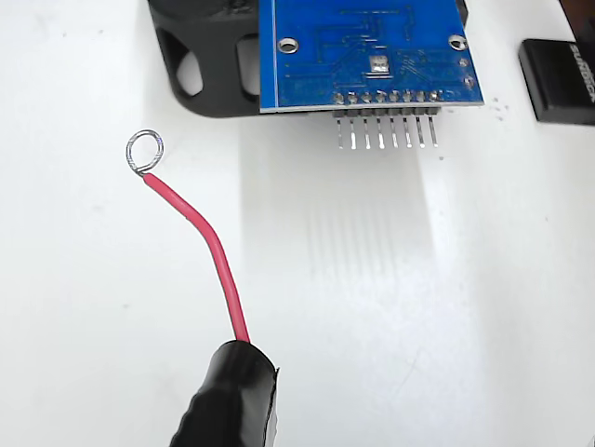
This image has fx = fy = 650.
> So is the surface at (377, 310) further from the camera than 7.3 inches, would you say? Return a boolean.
true
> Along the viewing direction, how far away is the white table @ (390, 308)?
approximately 11.2 inches
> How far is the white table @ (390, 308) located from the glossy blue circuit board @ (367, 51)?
approximately 4.5 inches
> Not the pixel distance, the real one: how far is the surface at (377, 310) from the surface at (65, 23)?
approximately 10.5 inches
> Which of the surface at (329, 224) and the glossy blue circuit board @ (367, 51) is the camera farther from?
the surface at (329, 224)
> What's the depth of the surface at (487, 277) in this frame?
approximately 11.4 inches
